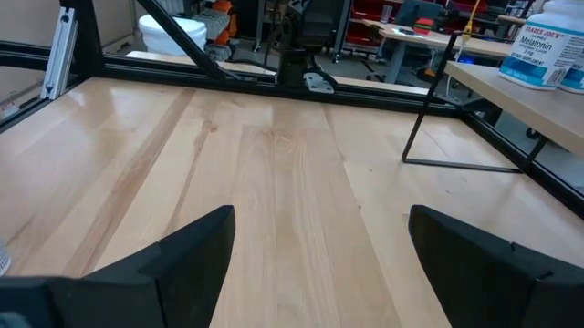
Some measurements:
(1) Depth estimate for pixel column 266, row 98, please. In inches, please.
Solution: 21.5
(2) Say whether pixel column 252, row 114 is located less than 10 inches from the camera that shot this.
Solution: No.
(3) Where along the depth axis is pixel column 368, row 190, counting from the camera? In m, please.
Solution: 0.357
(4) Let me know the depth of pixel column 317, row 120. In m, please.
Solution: 0.499
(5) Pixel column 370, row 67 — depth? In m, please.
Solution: 3.480
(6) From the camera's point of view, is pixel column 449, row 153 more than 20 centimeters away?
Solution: Yes.
